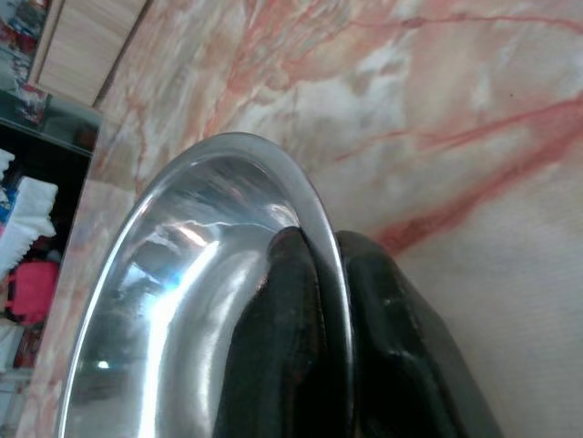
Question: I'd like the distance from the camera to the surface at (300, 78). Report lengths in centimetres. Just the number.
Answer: 20.0

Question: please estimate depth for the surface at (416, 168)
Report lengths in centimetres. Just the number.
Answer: 12.4

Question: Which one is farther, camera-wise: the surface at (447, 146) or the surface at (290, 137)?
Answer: surface at (290, 137)

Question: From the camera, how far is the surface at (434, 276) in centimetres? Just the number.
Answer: 10.1

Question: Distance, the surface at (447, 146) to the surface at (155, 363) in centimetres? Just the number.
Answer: 16.2

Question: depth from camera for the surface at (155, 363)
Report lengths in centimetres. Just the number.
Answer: 17.9

